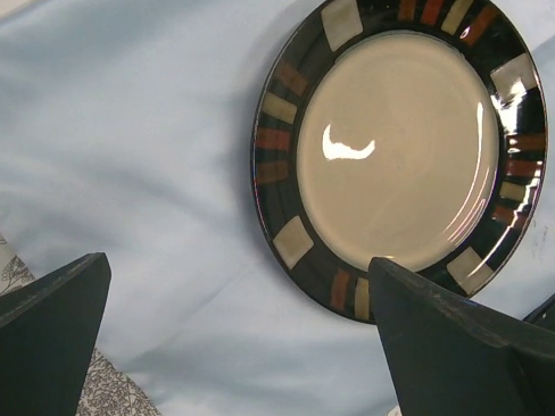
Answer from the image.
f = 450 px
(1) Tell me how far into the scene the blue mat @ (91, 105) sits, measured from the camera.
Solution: 0.24 m.
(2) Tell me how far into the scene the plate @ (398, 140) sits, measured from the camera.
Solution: 0.30 m.
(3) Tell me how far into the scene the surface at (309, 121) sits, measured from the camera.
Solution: 0.28 m.
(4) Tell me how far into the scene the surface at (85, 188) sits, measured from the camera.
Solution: 0.24 m.
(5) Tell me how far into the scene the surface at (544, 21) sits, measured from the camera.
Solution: 0.35 m.
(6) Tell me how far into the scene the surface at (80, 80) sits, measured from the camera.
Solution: 0.24 m.
